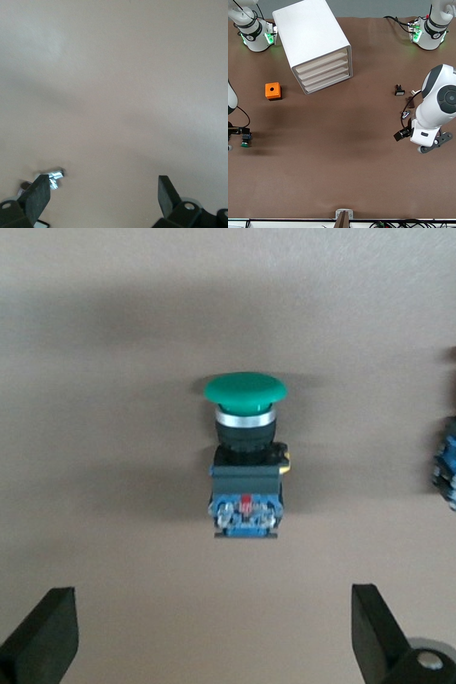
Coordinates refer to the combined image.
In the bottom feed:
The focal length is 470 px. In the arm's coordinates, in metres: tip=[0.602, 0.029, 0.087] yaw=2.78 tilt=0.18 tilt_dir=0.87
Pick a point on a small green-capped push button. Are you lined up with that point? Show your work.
Small green-capped push button: at (245, 456)
Going straight down, the gripper lands at: (228, 509)
Error right in the image ≈ 0.008 m
Error up in the image ≈ 0.027 m
Image right, in the arm's axes = (cos(yaw), sin(yaw)) = (cos(2.78), sin(2.78)) = (-0.935, 0.354)
Image up, in the arm's axes = (-sin(yaw), cos(yaw)) = (-0.354, -0.935)
Move = error right · image right + error up · image up = 0.008 · (-0.935, 0.354) + 0.027 · (-0.354, -0.935) = (-0.017, -0.022) m
Goal = tip + move = (0.602, 0.029) + (-0.017, -0.022) = (0.585, 0.007) m
Length of the move = √((-0.017)² + (-0.022)²) = 0.028 m
Lined up (within 0.02 m)? 0.028 ≥ 0.02, so no
